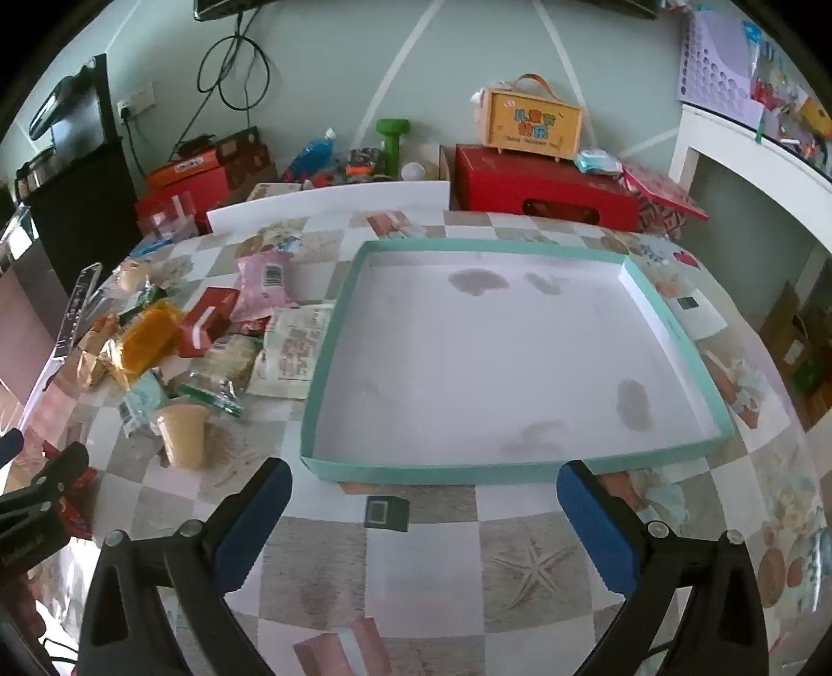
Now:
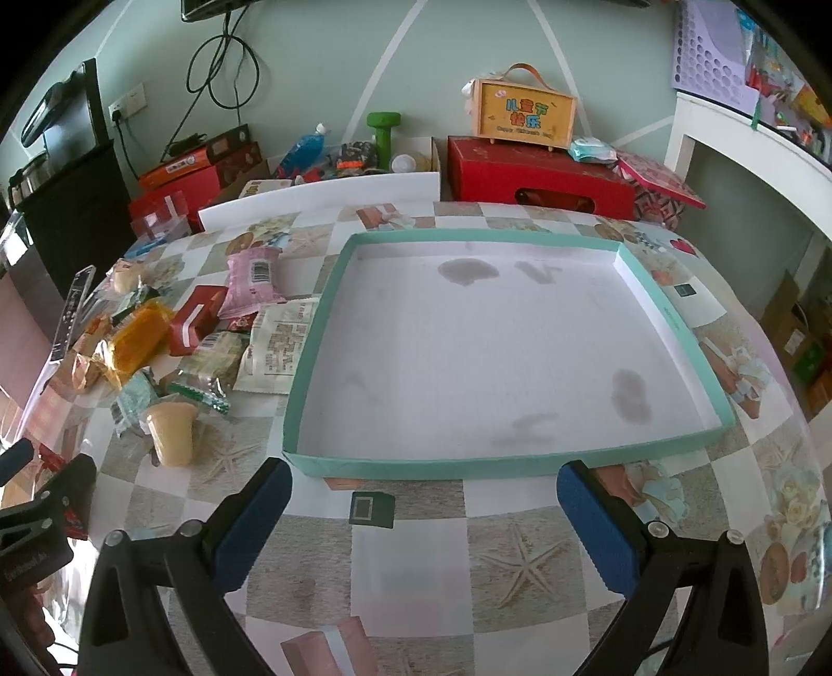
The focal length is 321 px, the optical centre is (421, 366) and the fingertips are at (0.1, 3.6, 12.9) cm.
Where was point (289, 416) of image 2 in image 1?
[306, 421]
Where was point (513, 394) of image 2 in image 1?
[521, 403]
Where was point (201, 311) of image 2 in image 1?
[212, 313]
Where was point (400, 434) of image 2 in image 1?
[411, 440]
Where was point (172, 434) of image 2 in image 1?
[183, 436]
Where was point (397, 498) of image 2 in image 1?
[411, 503]
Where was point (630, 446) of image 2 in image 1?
[633, 454]
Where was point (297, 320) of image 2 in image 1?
[311, 325]
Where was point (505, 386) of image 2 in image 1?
[513, 395]
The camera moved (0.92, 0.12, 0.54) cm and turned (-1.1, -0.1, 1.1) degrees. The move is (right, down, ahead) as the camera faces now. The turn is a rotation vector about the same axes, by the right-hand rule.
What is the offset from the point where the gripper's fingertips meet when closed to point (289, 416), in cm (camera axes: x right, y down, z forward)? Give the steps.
Match in image 1: (306, 421)
Lens distortion: too large to triangulate
Depth: about 16.9 cm
Right of the camera: about -7.5 cm
Down from the camera: about 2.8 cm
From the fingertips = (right, down, depth) - fingertips = (-7.5, 2.8, 16.9) - (0.1, 3.6, 12.9) = (-7.6, -0.8, 4.0) cm
Would closing now pinch that exact spot? no
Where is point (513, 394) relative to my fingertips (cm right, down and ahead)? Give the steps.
Match in image 1: (521, 403)
Lens distortion: too large to triangulate
Depth: about 20.4 cm
Right of the camera: about 6.1 cm
Down from the camera: about 1.8 cm
From the fingertips = (right, down, depth) - fingertips = (6.1, 1.8, 20.4) - (0.1, 3.6, 12.9) = (6.0, -1.8, 7.5) cm
Would closing now pinch that exact spot? no
